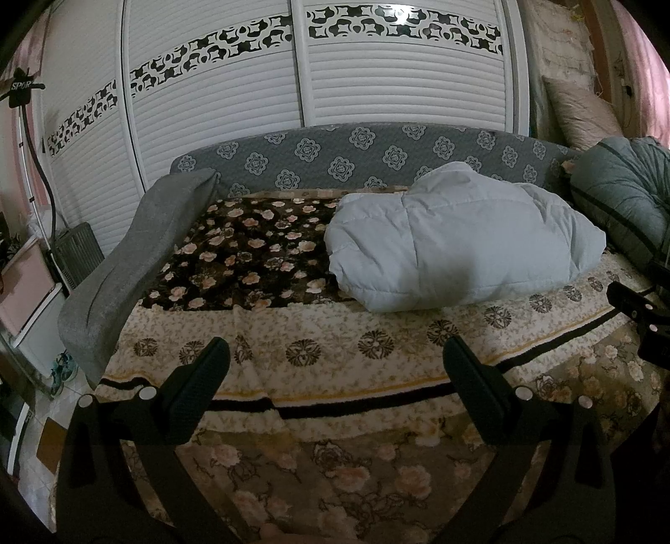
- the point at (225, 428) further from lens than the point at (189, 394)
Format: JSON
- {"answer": true}
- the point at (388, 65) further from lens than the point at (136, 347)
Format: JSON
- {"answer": true}
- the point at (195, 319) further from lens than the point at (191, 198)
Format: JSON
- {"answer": false}
